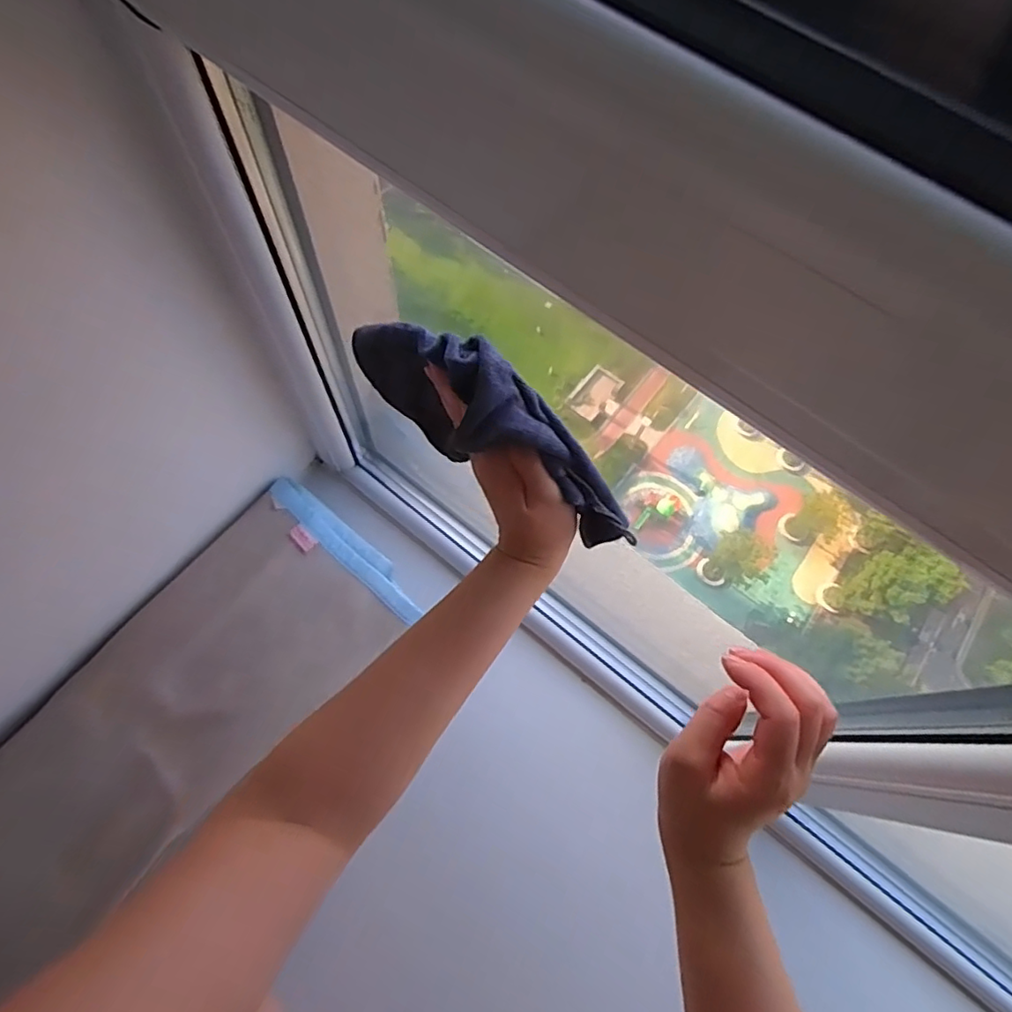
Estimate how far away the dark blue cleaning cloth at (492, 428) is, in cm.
33.9
